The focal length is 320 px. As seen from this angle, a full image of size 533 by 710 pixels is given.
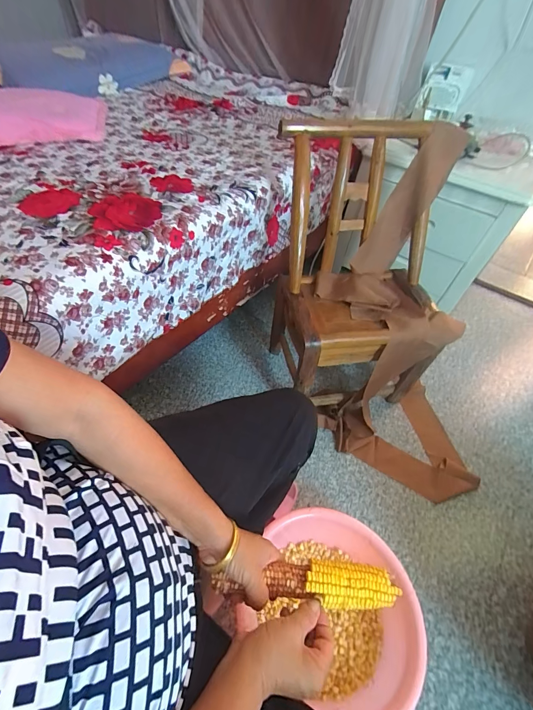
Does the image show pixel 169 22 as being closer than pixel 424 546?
No

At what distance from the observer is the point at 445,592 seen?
71.0 centimetres

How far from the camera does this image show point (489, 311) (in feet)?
4.369

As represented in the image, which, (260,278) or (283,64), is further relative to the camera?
(283,64)

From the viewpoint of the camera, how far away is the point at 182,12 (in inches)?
47.56

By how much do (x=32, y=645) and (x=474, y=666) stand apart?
0.805 metres

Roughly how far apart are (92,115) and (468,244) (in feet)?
3.838

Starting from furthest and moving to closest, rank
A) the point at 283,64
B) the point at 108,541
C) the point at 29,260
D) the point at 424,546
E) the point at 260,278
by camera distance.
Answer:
the point at 283,64
the point at 260,278
the point at 424,546
the point at 29,260
the point at 108,541

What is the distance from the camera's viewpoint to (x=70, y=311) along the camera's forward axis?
0.515 meters

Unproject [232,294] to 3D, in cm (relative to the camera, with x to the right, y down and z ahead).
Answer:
(-10.1, -17.0, 89.8)

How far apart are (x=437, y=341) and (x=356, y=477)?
1.249ft

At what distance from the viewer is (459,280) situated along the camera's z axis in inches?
42.08

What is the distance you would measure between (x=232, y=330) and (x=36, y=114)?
83.5cm

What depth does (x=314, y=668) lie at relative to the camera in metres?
0.323

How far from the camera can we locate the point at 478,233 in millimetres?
965

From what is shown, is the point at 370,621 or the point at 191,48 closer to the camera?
the point at 370,621

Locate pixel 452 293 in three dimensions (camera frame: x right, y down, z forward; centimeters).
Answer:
(58.7, -19.8, 110.4)

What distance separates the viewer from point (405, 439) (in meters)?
0.924

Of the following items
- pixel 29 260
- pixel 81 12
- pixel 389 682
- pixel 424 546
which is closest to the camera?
pixel 29 260

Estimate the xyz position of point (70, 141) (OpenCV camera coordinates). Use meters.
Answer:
(-0.542, -0.587, 0.833)

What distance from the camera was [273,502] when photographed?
21.25 inches

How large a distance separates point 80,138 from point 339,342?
34.91 inches

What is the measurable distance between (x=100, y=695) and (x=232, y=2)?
67.54 inches
